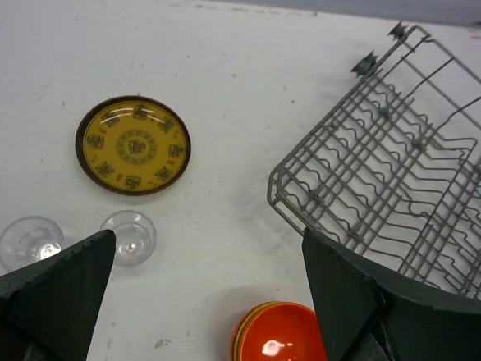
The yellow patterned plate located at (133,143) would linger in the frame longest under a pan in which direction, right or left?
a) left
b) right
a)
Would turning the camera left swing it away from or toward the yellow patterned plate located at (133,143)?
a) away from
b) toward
b)
